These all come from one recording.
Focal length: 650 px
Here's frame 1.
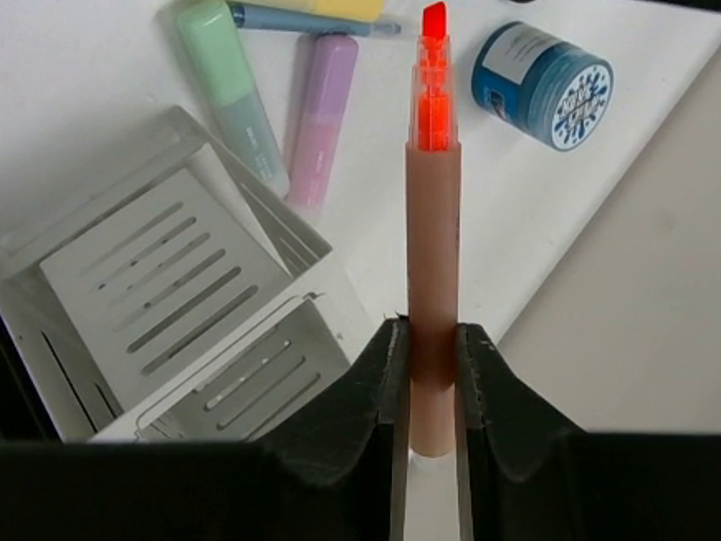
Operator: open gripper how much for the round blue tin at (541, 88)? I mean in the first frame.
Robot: ~6.1 cm
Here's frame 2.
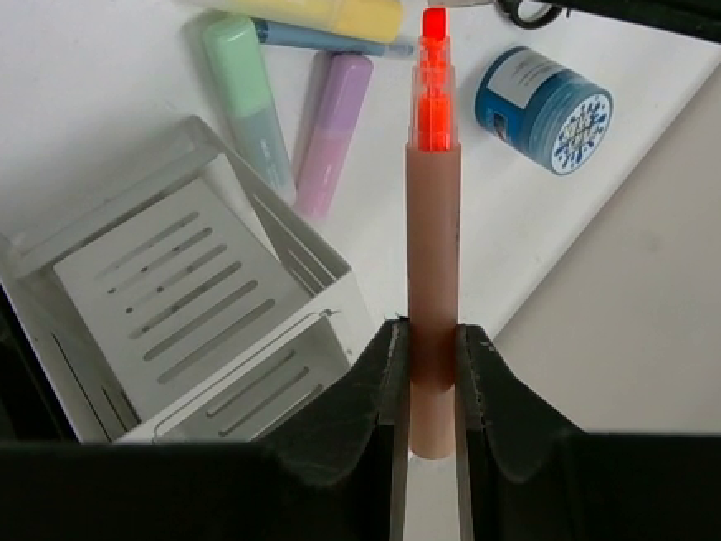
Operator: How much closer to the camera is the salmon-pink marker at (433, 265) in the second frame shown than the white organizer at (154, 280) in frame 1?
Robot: 12.0 cm
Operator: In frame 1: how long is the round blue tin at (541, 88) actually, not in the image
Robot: ~9.3 cm
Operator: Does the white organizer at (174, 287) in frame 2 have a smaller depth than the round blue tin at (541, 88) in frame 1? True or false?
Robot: true
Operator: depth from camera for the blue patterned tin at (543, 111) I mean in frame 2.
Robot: ~41.3 cm
